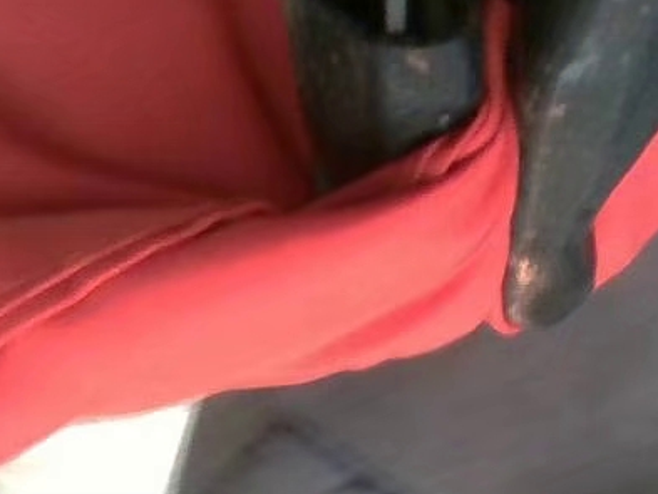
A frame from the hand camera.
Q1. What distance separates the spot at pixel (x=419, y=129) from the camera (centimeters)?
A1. Somewhere near 5.9 cm.

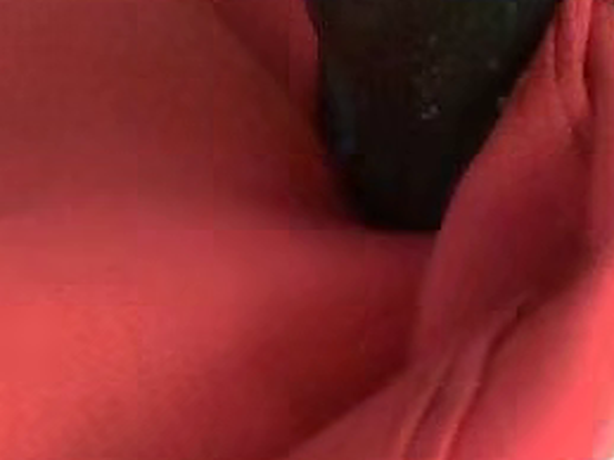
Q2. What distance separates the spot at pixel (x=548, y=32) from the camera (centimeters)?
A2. Somewhere near 5.7 cm.

